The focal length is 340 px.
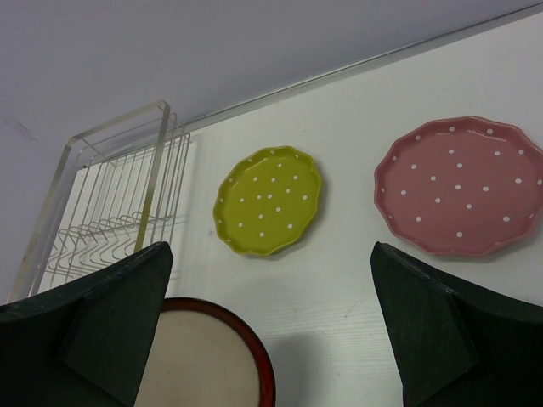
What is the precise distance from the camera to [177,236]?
0.621m

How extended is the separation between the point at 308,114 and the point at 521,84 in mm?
309

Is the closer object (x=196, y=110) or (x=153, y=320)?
(x=153, y=320)

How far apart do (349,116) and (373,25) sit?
0.151 metres

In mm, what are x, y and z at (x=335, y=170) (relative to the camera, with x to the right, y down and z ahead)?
(99, -52, 524)

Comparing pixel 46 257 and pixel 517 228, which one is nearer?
pixel 517 228

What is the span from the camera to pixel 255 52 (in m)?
0.591

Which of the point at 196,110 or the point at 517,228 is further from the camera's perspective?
the point at 196,110

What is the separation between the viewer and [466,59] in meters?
0.502

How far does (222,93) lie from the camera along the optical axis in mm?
688

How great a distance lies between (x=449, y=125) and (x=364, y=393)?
0.358 metres

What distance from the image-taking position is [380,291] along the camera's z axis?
13.7 cm

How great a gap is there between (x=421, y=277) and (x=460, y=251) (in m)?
0.334

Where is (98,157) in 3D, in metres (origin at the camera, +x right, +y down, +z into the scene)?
(-0.452, -0.120, 0.864)

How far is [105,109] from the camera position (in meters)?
0.732

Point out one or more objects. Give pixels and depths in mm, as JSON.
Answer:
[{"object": "pink plate", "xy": [463, 187], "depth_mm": 418}]

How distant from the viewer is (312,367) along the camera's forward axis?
0.415 meters

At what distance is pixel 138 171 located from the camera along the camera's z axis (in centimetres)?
76.7
